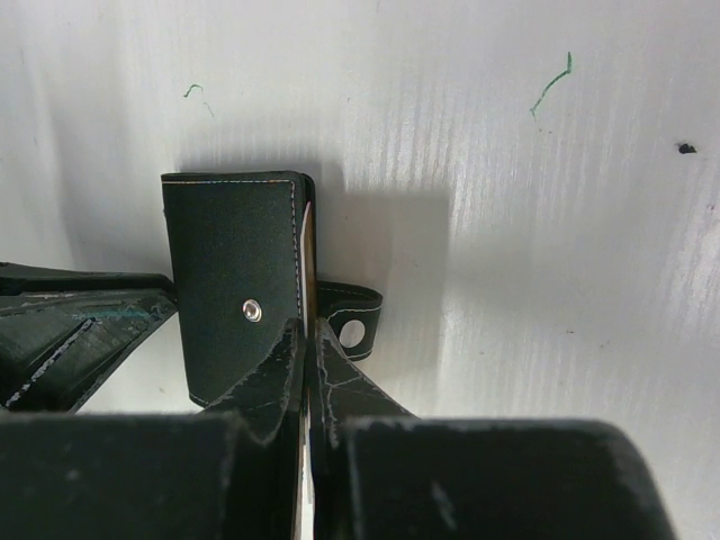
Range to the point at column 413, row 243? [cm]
around 17 cm

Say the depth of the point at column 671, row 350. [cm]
around 14 cm

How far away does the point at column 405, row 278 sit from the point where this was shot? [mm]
around 173 mm

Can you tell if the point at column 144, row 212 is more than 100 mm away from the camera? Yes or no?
yes

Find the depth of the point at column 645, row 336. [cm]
around 14 cm

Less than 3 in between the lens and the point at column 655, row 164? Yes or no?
no

